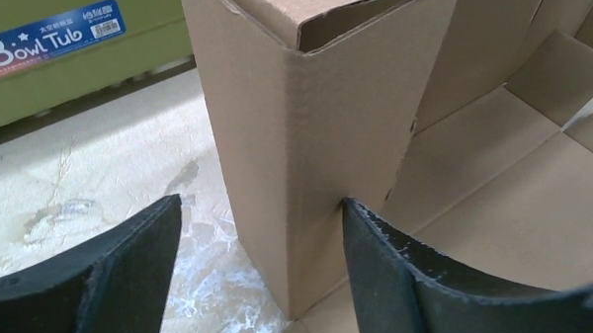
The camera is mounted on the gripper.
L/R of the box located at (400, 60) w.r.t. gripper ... right
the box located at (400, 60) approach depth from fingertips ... 1 centimetre
